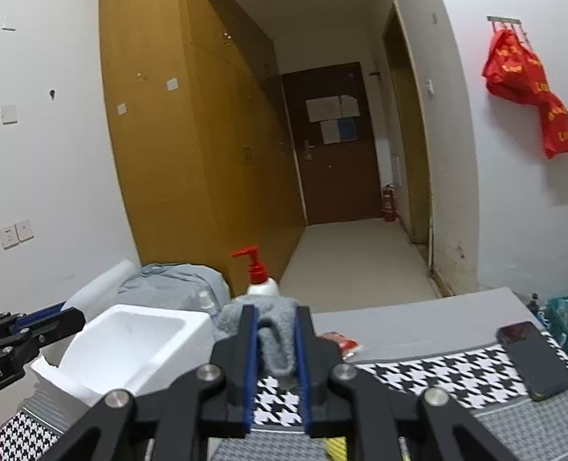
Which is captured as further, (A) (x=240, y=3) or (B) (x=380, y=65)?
(B) (x=380, y=65)

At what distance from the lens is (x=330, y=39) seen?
3.261 m

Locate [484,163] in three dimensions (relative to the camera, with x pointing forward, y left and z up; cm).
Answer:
(106.3, -86.0, 28.9)

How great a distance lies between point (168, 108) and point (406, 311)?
1.424 meters

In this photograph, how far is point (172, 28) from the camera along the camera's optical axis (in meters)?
1.241

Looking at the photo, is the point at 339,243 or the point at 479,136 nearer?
the point at 479,136

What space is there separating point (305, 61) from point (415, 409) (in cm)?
402.5

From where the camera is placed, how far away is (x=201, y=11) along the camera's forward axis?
1.458m

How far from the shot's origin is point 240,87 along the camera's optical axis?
206.9 cm

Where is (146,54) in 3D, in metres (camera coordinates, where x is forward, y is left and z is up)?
(1.309, 0.736, 0.961)

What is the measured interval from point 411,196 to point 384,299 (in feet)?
3.802

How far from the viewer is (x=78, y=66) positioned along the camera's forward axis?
119.7cm

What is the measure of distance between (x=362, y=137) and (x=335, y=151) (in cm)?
38.3

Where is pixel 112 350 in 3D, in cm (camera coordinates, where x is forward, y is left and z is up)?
(34.8, 23.9, -16.7)

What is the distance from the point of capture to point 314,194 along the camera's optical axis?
3.913 meters

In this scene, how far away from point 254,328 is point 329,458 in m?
0.281

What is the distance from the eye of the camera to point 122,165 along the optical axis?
5.017 feet

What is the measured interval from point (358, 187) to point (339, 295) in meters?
2.003

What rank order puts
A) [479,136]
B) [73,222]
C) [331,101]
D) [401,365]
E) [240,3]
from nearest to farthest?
[401,365] < [479,136] < [73,222] < [240,3] < [331,101]

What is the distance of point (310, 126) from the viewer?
366.6 centimetres

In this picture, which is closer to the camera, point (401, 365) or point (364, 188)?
point (401, 365)

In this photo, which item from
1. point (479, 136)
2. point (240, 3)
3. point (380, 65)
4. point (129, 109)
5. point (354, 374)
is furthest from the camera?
point (380, 65)

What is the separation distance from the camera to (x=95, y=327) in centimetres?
33.0
